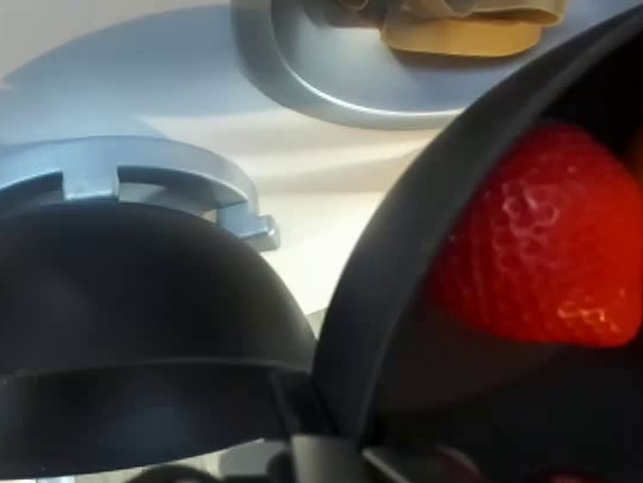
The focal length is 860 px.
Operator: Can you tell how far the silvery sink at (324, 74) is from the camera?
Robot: 294 mm
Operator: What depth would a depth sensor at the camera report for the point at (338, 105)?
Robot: 301 mm
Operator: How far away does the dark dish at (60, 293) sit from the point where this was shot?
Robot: 231 mm
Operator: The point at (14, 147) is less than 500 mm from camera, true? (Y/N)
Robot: Y
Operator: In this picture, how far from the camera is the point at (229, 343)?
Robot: 238 mm
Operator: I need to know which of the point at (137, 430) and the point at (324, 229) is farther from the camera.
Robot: the point at (324, 229)
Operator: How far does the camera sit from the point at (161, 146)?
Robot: 295 mm
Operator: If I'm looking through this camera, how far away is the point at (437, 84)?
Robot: 329 mm
